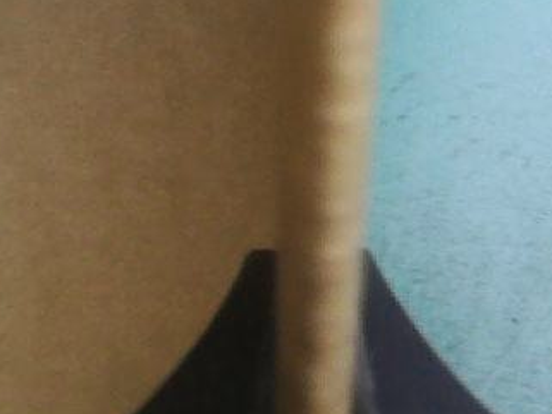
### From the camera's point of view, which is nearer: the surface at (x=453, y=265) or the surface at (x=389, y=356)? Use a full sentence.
Between the surface at (x=453, y=265) and the surface at (x=389, y=356), the lens is nearest to the surface at (x=389, y=356).

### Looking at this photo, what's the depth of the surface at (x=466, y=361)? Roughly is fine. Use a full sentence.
The surface at (x=466, y=361) appears at a camera distance of 0.36 m.

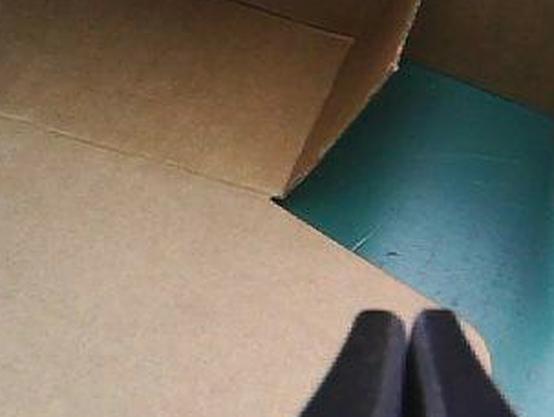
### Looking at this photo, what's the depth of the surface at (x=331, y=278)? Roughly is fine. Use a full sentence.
The surface at (x=331, y=278) appears at a camera distance of 0.34 m.

